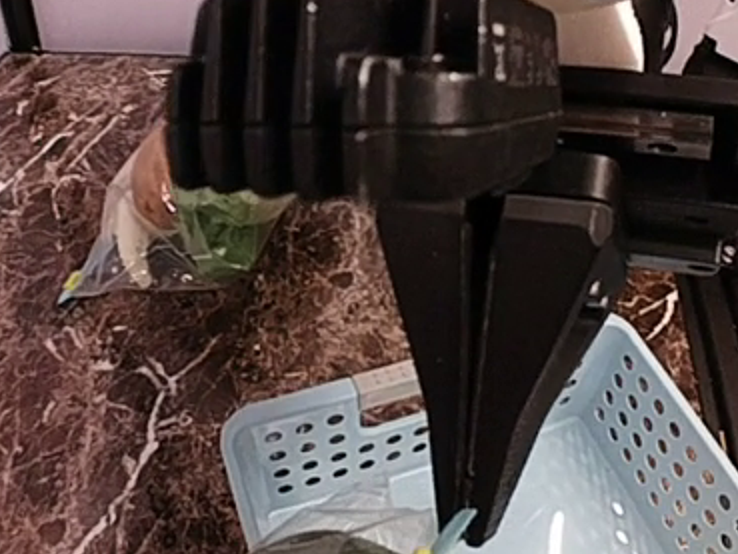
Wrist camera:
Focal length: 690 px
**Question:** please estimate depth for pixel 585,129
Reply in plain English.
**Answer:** Close to 12.5 cm.

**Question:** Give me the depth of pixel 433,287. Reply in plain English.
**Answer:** Around 13.5 cm.

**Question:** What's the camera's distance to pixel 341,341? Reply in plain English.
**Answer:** Approximately 43.2 cm.

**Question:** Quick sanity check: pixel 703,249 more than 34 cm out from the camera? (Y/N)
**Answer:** N

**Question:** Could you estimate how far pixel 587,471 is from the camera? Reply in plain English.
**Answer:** Estimated at 36.1 cm.

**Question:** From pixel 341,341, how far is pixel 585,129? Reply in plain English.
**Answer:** Somewhere around 32.0 cm.

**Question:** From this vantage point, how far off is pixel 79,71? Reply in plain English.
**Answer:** Depth: 67.0 cm.

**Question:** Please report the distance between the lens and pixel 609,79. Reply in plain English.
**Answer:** Looks like 12.0 cm.

